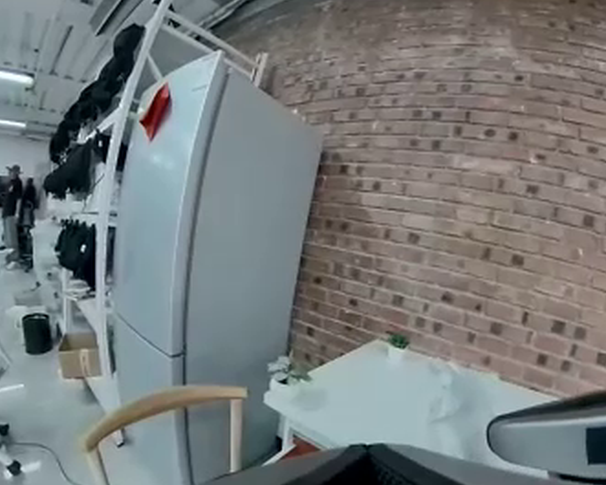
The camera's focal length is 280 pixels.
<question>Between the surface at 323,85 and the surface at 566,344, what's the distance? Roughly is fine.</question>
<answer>148cm.</answer>
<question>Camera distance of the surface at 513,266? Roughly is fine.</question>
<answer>73cm.</answer>
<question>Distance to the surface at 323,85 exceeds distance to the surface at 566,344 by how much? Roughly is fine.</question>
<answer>73cm.</answer>
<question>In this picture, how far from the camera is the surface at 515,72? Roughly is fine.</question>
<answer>79cm.</answer>
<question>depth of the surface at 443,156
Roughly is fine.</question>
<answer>93cm.</answer>
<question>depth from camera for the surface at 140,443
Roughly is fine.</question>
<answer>94cm.</answer>
